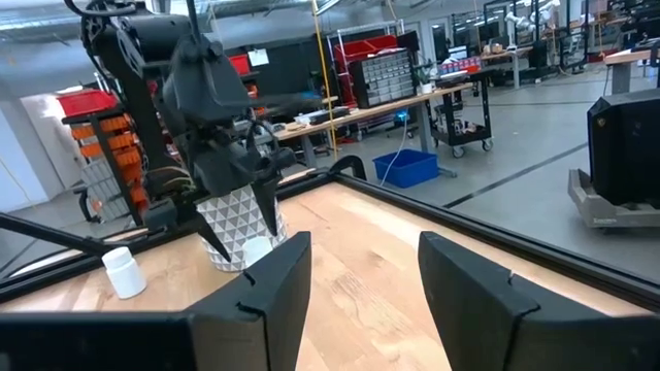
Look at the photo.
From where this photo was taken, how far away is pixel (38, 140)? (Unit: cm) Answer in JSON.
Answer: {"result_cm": 439}
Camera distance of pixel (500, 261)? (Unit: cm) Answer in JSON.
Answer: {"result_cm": 38}
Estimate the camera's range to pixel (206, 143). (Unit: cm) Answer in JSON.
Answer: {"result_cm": 35}
